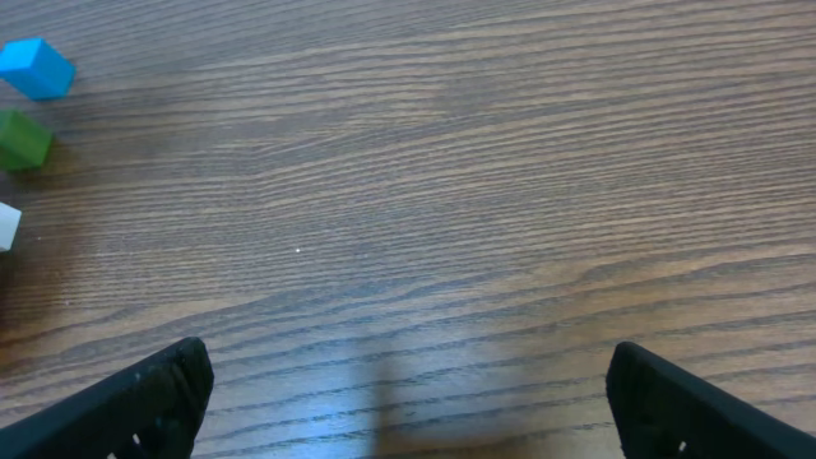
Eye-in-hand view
Q: If this photo were mirrored left to right, would the green cube near x=27, y=138 end up on the right half?
A: yes
Q: Which way should I slide the crop box to centre the blue cube near x=35, y=69, right or left?
A: left
Q: Would the green cube near x=27, y=138 get closer to the centre if the camera's view shifted right?
A: no
